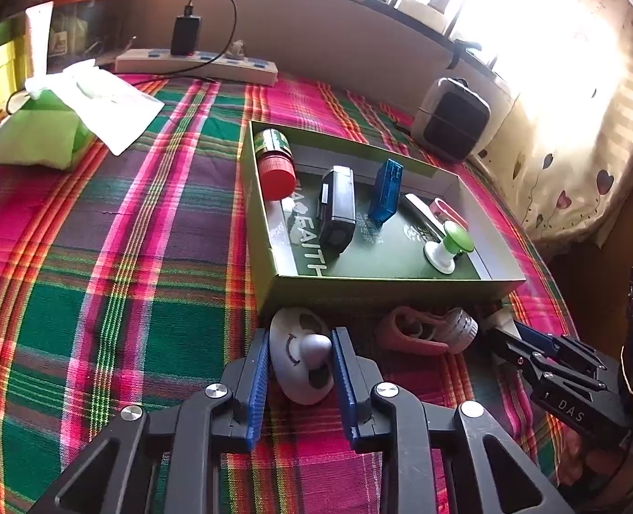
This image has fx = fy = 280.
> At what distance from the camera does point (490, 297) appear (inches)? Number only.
8.4
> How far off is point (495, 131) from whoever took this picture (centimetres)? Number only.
54.8
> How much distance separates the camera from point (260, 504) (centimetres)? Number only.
8.2
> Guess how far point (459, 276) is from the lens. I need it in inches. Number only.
9.0
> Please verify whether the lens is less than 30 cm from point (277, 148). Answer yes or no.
Yes.
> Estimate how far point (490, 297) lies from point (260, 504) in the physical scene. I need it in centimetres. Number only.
22.9
